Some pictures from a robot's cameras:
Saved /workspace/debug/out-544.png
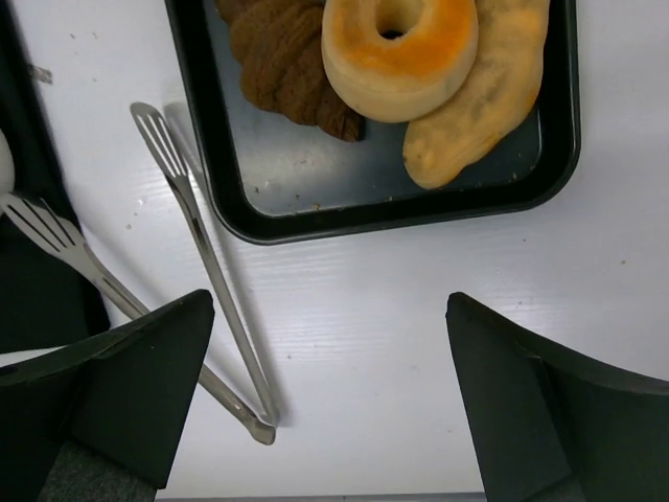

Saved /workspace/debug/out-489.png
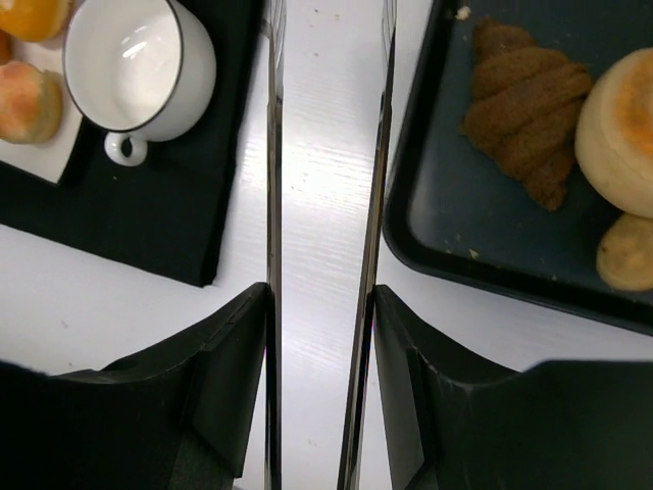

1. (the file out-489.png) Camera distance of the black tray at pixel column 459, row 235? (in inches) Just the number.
11.1
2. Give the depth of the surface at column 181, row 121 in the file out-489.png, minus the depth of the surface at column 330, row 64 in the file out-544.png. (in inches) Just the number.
3.6
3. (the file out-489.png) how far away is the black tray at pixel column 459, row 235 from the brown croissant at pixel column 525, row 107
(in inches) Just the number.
3.7
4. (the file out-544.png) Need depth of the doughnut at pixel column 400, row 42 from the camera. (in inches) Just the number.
8.0
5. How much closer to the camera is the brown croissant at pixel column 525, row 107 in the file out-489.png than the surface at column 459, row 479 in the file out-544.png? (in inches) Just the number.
4.6
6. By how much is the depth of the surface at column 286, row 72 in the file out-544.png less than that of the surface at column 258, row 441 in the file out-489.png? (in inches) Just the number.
4.1
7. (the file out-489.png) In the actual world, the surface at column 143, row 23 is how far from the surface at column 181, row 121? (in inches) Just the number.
3.3
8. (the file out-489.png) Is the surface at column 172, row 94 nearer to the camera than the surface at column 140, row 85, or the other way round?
surface at column 172, row 94
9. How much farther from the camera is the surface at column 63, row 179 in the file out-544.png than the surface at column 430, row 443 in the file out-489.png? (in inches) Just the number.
10.1
